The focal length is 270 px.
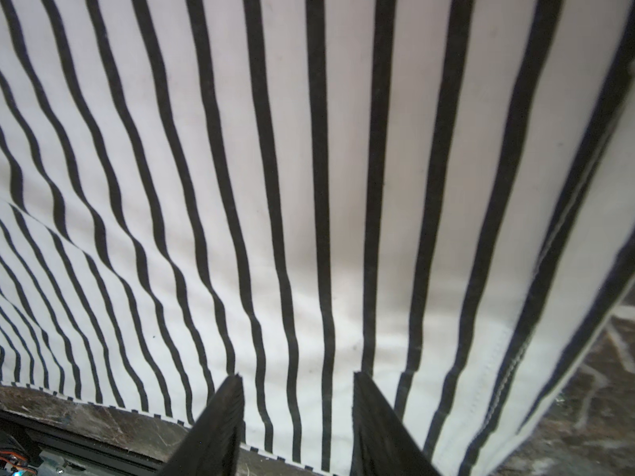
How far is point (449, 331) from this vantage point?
0.114m

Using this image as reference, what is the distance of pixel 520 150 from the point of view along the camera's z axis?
0.269ft

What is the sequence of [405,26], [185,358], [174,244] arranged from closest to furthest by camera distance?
[405,26], [174,244], [185,358]

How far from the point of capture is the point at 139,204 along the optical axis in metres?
0.114

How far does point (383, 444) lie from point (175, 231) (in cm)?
10.7

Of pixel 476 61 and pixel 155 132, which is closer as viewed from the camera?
pixel 476 61

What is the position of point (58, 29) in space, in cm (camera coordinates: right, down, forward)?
(-9.2, -6.9, 8.7)

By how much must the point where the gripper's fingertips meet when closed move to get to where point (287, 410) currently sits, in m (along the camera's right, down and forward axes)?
(-0.012, 0.048, 0.067)

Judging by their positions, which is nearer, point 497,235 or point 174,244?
point 497,235

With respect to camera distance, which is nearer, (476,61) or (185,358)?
(476,61)

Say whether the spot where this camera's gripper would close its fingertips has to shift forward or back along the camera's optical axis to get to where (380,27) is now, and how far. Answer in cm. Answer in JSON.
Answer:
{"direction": "back", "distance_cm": 2.1}

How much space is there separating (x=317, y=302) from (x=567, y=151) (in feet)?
0.310

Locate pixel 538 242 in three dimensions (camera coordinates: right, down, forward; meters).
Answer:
(0.071, 0.001, 0.093)

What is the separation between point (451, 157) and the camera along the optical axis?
8.6 centimetres

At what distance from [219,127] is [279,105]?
0.078 feet

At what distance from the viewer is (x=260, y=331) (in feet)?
0.445

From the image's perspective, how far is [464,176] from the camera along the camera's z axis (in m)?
0.088

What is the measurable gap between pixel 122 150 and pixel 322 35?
0.089 meters

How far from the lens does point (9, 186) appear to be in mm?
124

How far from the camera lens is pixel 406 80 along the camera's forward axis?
0.258ft

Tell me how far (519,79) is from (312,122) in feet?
0.186

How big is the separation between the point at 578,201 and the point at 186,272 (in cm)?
15.0

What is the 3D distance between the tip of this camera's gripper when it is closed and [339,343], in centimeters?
3.8

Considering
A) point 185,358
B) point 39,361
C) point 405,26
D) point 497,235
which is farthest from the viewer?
point 39,361

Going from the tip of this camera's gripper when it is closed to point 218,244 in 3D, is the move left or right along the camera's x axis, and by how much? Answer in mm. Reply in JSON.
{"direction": "left", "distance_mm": 38}

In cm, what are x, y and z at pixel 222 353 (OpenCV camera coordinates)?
(-5.5, 6.2, 14.9)

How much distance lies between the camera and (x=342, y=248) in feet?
0.348
